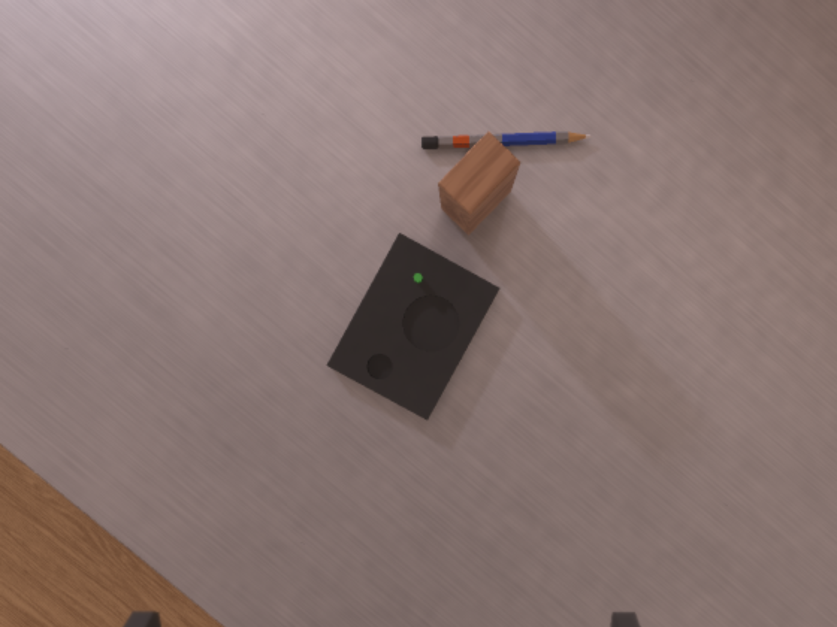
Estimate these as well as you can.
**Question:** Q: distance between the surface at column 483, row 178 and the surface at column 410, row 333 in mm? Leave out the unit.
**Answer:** 129

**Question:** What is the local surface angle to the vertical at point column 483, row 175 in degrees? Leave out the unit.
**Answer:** 90

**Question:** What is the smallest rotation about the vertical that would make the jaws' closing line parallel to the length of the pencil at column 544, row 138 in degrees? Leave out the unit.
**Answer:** 3

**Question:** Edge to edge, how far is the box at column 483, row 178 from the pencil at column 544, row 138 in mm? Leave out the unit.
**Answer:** 12

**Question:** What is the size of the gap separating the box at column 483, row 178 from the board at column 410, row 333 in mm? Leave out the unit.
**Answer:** 22

